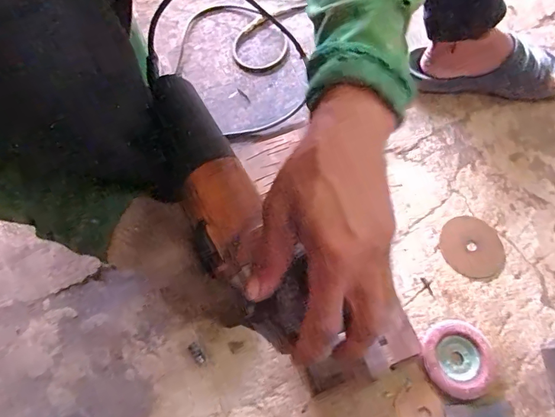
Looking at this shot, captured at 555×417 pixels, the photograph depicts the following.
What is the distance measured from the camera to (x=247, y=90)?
0.67 meters

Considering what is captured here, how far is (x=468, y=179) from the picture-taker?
60.6 centimetres

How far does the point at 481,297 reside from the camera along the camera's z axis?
542mm

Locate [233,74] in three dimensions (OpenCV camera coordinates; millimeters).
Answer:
(-77, -237, 680)

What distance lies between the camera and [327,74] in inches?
9.81

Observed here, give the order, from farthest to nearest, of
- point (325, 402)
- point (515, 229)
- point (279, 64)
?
point (279, 64) → point (515, 229) → point (325, 402)

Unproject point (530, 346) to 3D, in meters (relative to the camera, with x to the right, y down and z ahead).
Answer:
(0.315, 0.168, 0.513)

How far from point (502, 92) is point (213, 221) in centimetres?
57.4

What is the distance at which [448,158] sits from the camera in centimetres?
62.3

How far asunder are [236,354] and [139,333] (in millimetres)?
128

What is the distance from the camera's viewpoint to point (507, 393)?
493 millimetres

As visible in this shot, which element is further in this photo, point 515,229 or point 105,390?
point 515,229

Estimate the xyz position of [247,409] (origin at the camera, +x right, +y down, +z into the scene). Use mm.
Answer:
(-35, 233, 492)

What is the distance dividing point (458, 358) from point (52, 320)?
1.677 ft

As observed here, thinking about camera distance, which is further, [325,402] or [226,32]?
[226,32]

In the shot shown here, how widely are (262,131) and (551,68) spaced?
1.592ft

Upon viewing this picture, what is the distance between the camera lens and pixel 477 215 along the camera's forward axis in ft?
1.91

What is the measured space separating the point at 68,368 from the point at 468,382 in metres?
0.48

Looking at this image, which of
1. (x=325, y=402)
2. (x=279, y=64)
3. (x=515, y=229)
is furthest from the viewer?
(x=279, y=64)

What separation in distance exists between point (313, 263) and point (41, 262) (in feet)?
1.52

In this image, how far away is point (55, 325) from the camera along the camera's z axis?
52.6 centimetres

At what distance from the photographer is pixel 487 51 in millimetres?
578

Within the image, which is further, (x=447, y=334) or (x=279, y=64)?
(x=279, y=64)
